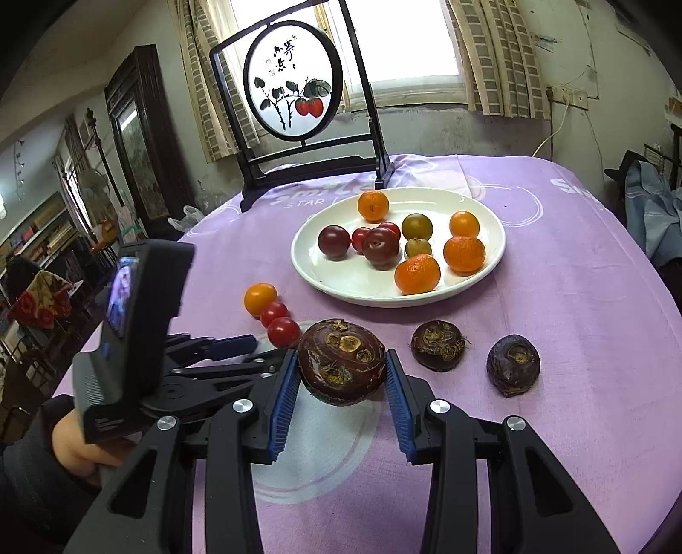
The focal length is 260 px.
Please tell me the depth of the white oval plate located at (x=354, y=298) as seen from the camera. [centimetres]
22.0

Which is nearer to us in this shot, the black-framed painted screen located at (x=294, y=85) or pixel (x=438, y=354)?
pixel (x=438, y=354)

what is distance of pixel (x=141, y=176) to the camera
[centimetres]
126.9

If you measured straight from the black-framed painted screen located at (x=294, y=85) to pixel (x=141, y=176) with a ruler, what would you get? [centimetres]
156.2

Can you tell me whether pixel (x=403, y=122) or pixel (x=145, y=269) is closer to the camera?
pixel (x=145, y=269)

